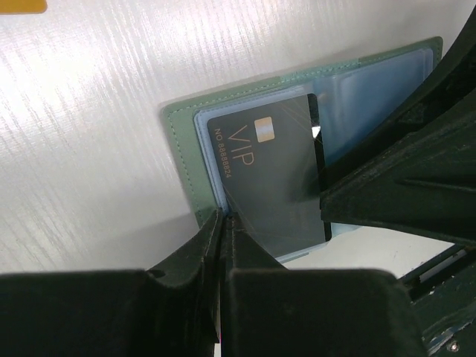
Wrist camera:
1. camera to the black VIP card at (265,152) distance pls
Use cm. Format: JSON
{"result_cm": 14.5}
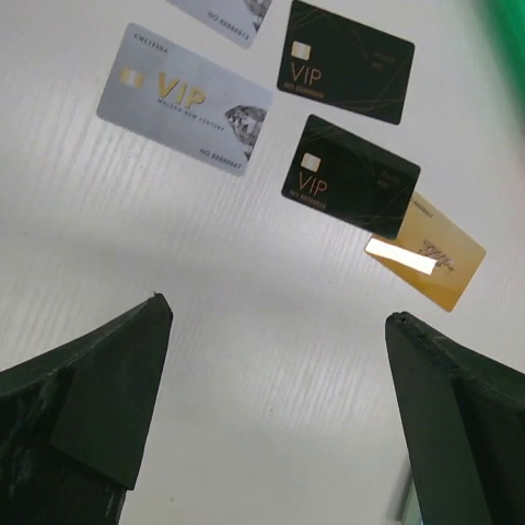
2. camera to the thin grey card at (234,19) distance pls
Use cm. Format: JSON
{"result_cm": 24.2}
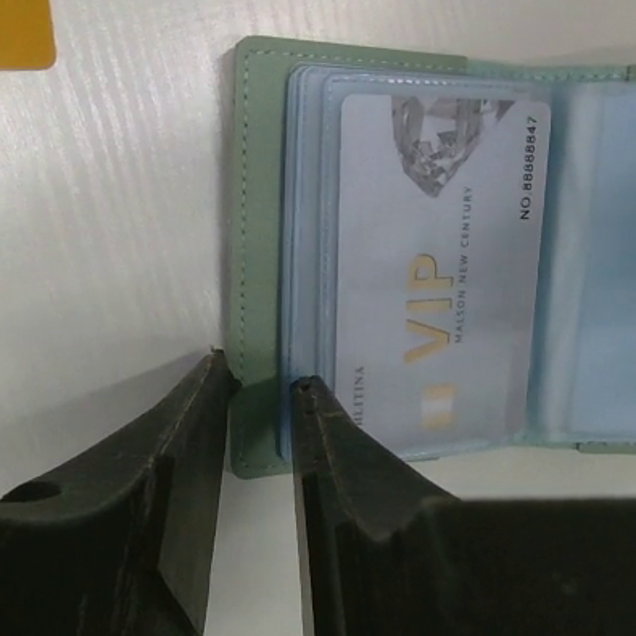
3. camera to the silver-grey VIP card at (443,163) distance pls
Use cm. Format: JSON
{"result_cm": 14.8}
